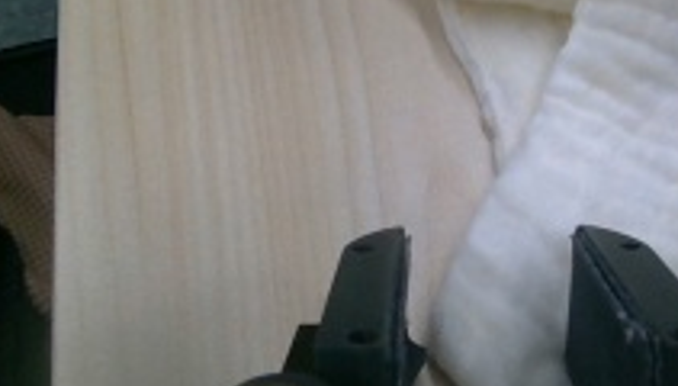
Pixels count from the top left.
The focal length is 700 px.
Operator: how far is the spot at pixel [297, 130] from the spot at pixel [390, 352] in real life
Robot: Approx. 74 mm.
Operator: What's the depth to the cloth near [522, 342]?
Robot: Approx. 108 mm.
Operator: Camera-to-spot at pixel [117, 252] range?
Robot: Approx. 133 mm.
